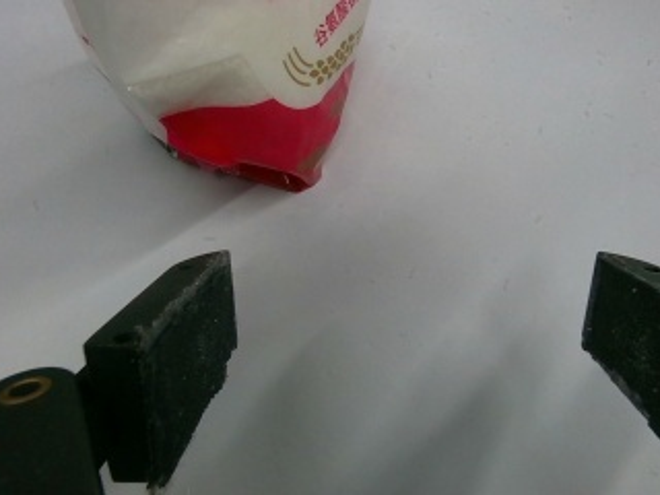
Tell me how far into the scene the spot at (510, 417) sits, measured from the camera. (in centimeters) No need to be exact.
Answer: 11 cm
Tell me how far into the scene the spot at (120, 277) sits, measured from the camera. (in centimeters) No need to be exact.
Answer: 14 cm
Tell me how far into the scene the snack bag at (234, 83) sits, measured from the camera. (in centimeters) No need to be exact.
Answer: 10 cm
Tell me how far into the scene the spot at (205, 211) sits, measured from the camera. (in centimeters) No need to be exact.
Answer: 15 cm
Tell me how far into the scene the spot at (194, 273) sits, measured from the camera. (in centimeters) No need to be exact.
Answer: 9 cm
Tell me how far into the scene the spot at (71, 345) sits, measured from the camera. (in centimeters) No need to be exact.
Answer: 13 cm
